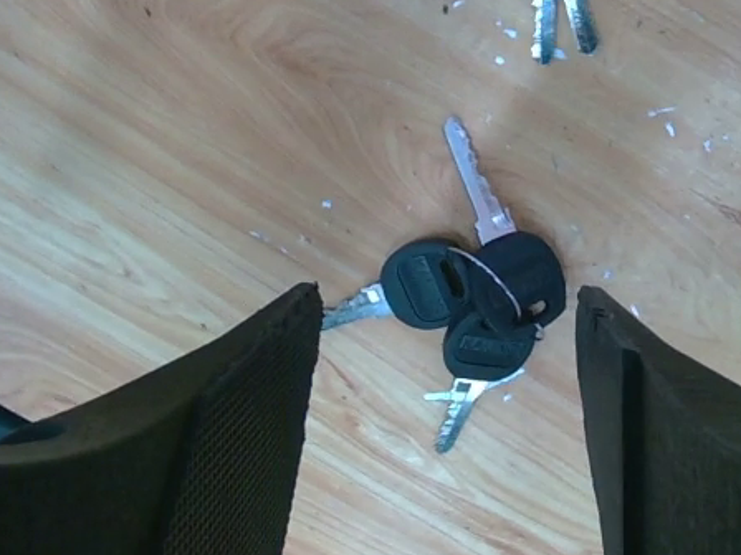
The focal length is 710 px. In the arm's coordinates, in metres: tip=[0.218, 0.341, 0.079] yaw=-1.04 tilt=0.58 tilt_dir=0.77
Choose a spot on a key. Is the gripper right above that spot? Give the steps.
Key: at (492, 217)
Going straight down, the gripper lands at: (487, 220)
Error right in the picture ≈ 0.001 m
Error up in the picture ≈ 0.000 m
Picture right, in the arm's axes = (cos(yaw), sin(yaw)) = (cos(-1.04), sin(-1.04)) = (0.506, -0.862)
Picture up, in the arm's axes = (-sin(yaw), cos(yaw)) = (0.862, 0.506)
Move = error right × picture right + error up × picture up = 0.001 × (0.506, -0.862) + 0.000 × (0.862, 0.506) = (0.001, -0.001) m
New position = tip + move = (0.218, 0.341) + (0.001, -0.001) = (0.219, 0.340) m
Length of the move = √(0.001² + (-0.001)²) = 0.001 m
Lined up (within 0.02 m)? 0.001 < 0.02, so yes
